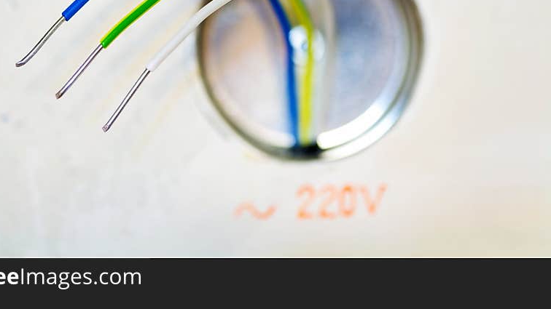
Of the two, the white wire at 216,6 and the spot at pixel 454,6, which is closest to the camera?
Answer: The white wire at 216,6.
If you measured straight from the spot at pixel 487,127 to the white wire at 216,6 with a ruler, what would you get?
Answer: 0.083 m.
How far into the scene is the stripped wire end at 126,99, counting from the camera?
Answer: 0.188 m.
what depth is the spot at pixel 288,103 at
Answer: 0.229 m.
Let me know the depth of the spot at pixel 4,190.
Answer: 0.223 m.
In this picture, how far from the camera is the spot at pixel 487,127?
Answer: 0.227 m.
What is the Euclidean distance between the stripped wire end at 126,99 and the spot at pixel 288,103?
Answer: 0.056 m.
